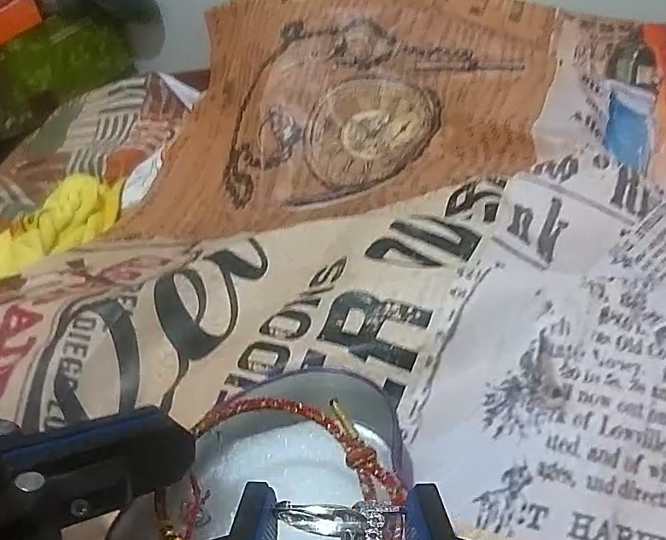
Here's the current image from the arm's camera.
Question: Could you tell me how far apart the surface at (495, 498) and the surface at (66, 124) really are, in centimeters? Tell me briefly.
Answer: approx 109.9 centimetres

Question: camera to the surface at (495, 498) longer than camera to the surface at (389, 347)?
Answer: Nope.

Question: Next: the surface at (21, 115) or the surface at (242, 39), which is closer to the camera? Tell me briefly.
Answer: the surface at (242, 39)

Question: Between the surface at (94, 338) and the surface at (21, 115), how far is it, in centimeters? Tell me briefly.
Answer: About 143.1 centimetres, straight-line.

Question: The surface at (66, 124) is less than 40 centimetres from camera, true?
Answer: Nope.

